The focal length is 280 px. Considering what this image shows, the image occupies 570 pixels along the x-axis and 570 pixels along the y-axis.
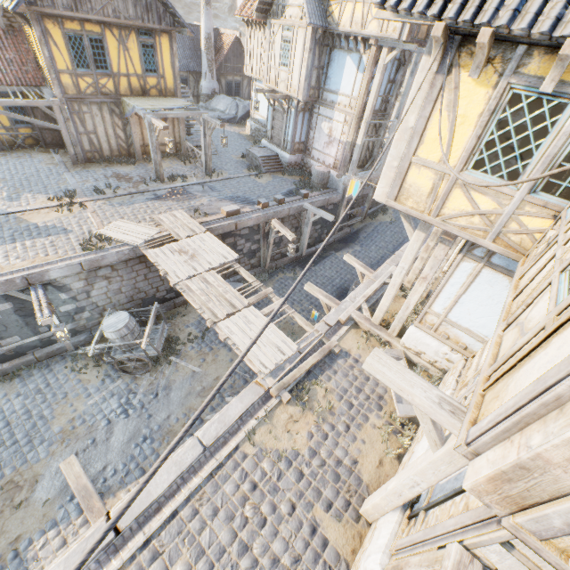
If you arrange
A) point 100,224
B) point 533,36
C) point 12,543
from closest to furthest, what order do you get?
point 533,36, point 12,543, point 100,224

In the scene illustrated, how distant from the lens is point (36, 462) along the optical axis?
26.1 ft

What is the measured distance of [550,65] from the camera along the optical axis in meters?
3.97

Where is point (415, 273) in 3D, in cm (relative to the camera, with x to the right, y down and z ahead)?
(462, -39, 1009)

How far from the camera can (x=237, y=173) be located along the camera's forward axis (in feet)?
55.6

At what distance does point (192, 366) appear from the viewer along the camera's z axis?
35.3 feet

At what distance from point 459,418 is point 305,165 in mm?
17441

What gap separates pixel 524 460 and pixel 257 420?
530cm

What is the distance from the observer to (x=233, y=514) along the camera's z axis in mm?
5109

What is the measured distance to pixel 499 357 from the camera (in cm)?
309

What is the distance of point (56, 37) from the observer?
39.4ft

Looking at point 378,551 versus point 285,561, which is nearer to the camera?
point 378,551

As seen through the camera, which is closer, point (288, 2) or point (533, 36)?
point (533, 36)

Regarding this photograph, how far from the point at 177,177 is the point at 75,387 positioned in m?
10.9

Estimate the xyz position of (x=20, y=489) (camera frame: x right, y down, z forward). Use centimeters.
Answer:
(-694, 537, 749)

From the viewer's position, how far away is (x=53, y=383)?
963 centimetres

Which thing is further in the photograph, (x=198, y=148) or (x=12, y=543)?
(x=198, y=148)

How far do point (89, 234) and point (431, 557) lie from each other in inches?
484

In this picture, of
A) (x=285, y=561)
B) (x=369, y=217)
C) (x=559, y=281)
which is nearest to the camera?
(x=559, y=281)

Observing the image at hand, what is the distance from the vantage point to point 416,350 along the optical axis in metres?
8.00

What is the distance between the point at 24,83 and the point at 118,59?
16.2ft

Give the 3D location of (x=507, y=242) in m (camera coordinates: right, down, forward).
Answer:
(4.04, -0.77, 5.19)

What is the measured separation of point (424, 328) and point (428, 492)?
167 inches
